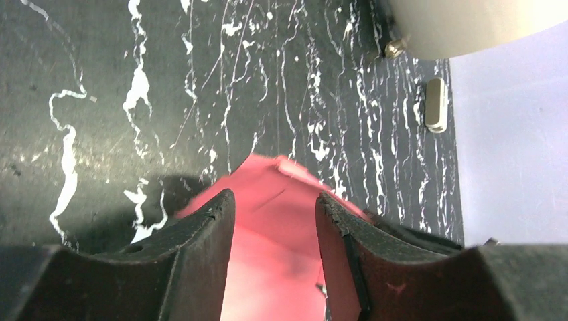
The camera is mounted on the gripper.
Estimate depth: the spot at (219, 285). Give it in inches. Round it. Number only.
4
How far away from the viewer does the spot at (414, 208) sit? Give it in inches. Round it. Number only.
19
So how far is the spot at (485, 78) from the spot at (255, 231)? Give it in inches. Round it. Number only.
29
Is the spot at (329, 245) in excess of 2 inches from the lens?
yes
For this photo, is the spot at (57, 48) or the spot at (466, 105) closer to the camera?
spot at (57, 48)
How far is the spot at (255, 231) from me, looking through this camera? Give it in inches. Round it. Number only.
9
